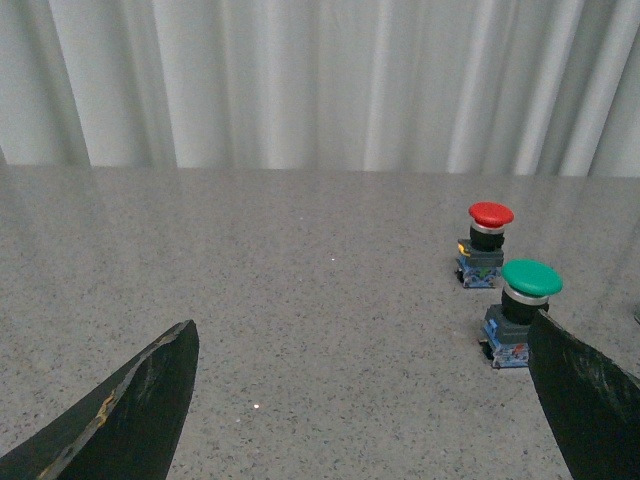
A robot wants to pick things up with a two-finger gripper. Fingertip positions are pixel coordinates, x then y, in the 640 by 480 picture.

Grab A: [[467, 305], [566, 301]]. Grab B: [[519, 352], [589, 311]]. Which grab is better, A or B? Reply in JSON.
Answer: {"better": "A", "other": "slips"}

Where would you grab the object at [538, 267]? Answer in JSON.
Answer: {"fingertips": [[478, 293], [567, 323]]}

